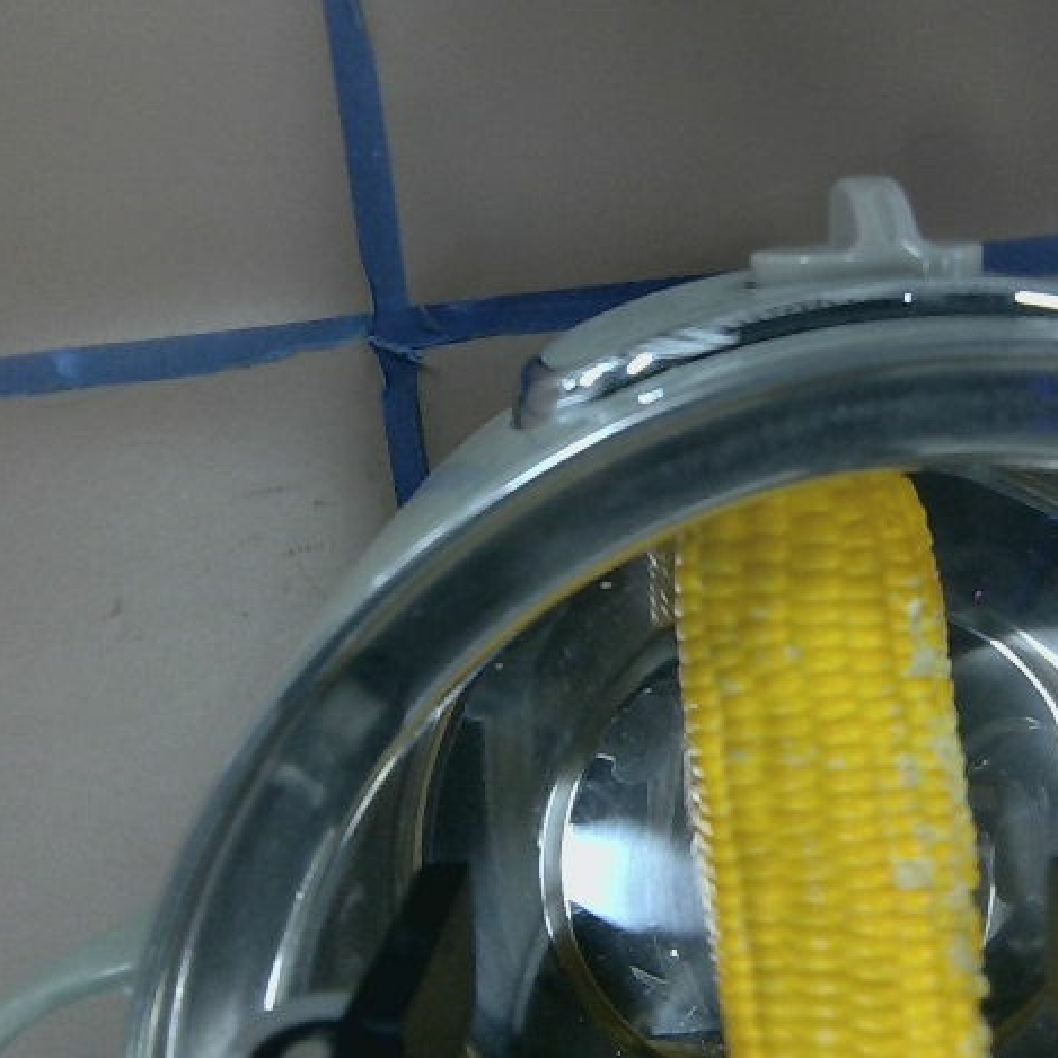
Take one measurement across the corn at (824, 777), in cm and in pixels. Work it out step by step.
Actual size ≈ 5.0 cm
Edge pixels: (693, 795), (961, 759)
Size in the image = sqrt((961 - 693)^2 + (795 - 759)^2) = 270 px
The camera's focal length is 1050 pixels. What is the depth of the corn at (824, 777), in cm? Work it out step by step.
Distance from the camera = focal length * actual size / size in the image = 1050 * 5.0 / 270 = 19.4 cm
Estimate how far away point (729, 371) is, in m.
0.136
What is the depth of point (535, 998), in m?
0.244
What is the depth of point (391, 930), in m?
0.129
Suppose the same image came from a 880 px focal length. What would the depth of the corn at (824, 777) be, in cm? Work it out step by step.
Distance from the camera = focal length * actual size / size in the image = 880 * 5.0 / 270 = 16.3 cm
